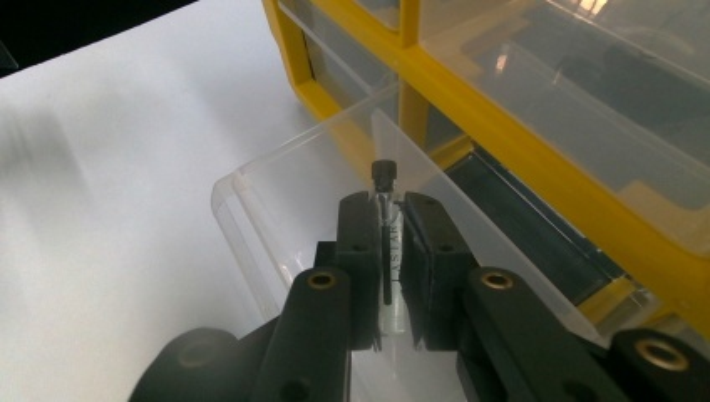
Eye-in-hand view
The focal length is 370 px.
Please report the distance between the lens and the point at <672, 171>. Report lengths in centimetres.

8.8 cm or so.

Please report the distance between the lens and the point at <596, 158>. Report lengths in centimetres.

10.2 cm or so.

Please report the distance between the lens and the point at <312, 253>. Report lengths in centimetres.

23.2 cm or so.

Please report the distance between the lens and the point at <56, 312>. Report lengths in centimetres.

22.7 cm or so.

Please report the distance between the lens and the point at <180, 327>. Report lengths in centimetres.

21.5 cm or so.

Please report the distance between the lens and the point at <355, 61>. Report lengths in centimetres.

17.8 cm or so.

